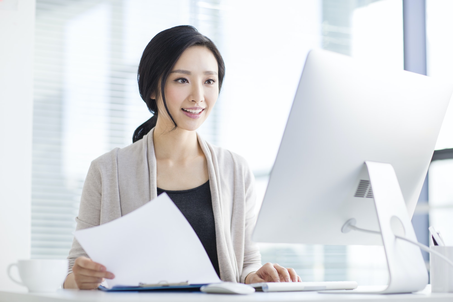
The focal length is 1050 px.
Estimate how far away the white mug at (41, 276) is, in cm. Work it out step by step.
Edges: (7, 274), (66, 274)
Real size parallel to the image plane ≈ 11.4 cm
Apparent size = 66 - 7 = 59 px
Depth = focal length × real size / apparent size = 1050 × 11.4 / 59 = 202.9 cm
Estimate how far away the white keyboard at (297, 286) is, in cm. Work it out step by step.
Edges: (253, 287), (357, 285)
Real size parallel to the image plane ≈ 20.7 cm
Apparent size = √((357 - 253)² + (287 - 285)²) = 104 px
Depth = focal length × real size / apparent size = 1050 × 20.7 / 104 = 209.0 cm
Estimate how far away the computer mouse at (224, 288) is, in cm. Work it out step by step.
Edges: (200, 287), (255, 289)
Real size parallel to the image plane ≈ 10.2 cm
Apparent size = √((255 - 200)² + (289 - 287)²) = 55 px
Depth = focal length × real size / apparent size = 1050 × 10.2 / 55 = 194.7 cm
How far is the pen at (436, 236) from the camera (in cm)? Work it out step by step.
Edges: (432, 226), (437, 245)
Real size parallel to the image plane ≈ 4.1 cm
Apparent size = √((437 - 432)² + (245 - 226)²) = 20 px
Depth = focal length × real size / apparent size = 1050 × 4.1 / 20 = 215.2 cm
